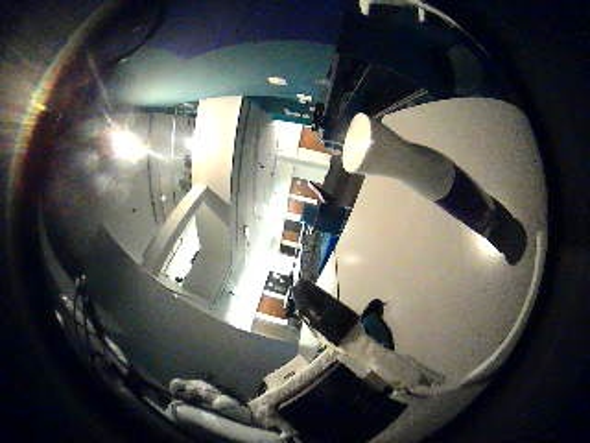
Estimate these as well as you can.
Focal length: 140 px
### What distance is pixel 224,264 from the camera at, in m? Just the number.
3.93

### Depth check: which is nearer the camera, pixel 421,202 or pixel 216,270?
pixel 421,202

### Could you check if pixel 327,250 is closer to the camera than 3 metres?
Yes

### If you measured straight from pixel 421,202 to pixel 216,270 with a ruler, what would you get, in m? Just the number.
4.82

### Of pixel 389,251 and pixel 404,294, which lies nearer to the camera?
pixel 404,294

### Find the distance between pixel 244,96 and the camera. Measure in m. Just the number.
2.80

